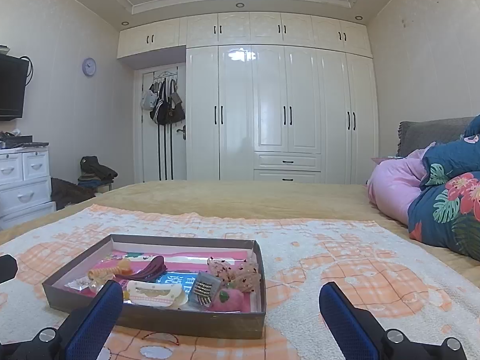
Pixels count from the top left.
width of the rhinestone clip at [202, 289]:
3.1 centimeters
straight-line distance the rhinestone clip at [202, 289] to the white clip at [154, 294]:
6.2 centimeters
